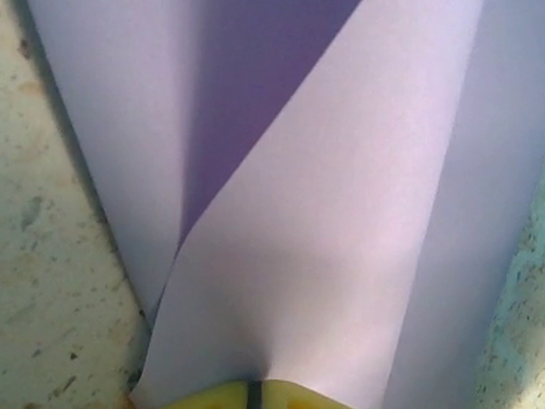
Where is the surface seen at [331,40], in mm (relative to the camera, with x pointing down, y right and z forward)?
(-23, 8, 83)

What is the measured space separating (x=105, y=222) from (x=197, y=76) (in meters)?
0.022

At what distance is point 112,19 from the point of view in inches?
2.49

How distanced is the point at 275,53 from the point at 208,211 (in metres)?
0.024

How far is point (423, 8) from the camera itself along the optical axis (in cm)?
8.8

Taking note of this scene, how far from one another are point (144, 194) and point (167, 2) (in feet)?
0.076

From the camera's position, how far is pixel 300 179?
8.7 cm

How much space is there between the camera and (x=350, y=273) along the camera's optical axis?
3.92 inches

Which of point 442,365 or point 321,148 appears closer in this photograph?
point 321,148

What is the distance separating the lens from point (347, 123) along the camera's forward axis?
8.9cm

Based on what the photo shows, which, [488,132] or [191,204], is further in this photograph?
[488,132]

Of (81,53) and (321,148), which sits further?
(321,148)

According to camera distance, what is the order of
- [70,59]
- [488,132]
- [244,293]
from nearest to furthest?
[70,59] < [244,293] < [488,132]

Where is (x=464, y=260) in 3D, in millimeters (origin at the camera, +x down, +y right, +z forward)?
(12, 42, 130)

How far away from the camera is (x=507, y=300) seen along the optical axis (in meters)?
0.159

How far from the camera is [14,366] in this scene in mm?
65

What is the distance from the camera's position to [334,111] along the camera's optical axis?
0.087m

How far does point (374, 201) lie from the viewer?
0.319 ft

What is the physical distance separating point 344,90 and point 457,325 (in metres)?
0.076

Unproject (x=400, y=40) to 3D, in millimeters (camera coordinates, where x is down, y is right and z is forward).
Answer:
(-25, 19, 88)

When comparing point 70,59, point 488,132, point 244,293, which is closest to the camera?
point 70,59

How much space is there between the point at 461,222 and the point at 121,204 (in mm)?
80
